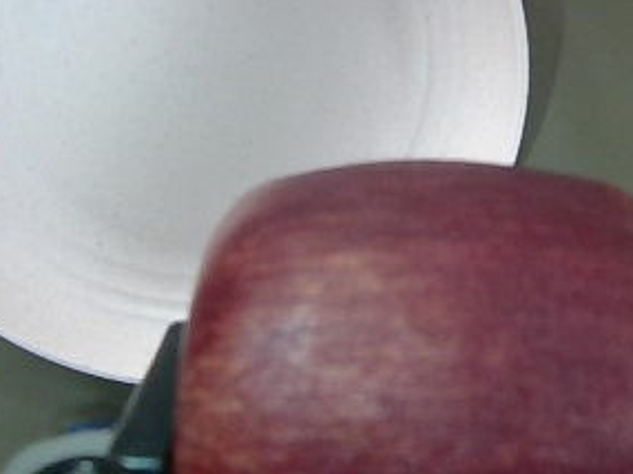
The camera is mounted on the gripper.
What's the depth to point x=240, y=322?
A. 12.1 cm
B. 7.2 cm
A
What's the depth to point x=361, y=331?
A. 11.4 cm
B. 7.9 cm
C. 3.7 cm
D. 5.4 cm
A
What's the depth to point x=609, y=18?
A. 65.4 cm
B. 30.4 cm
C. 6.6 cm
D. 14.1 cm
B
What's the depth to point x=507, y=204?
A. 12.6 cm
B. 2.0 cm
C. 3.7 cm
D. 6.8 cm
A
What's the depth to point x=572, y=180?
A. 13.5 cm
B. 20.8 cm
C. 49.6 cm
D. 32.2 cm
A
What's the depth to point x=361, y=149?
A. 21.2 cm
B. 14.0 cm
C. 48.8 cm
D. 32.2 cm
D
